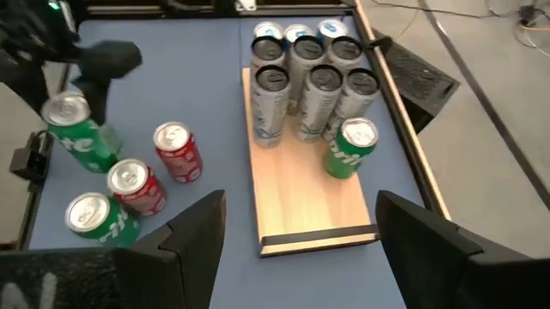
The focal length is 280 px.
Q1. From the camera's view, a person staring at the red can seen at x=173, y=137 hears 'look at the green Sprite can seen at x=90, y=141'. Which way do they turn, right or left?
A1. left

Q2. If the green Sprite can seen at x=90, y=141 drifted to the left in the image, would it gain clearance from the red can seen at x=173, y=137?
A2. yes

